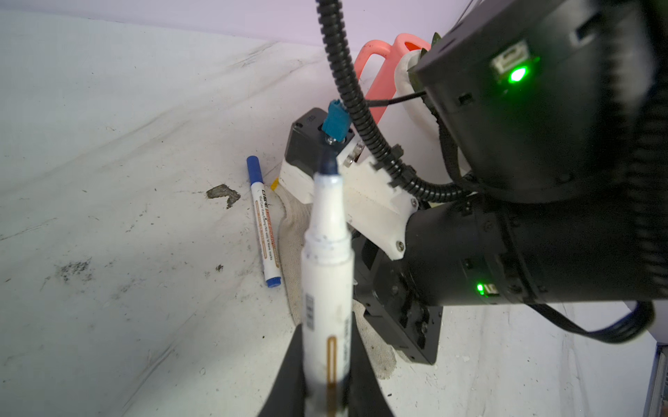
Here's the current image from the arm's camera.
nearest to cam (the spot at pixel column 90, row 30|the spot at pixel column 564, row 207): the spot at pixel column 564, row 207
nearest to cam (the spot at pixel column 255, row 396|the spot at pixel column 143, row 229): the spot at pixel column 255, row 396
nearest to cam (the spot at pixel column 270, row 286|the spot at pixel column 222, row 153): the spot at pixel column 270, row 286
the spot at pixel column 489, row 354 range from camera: 27 centimeters
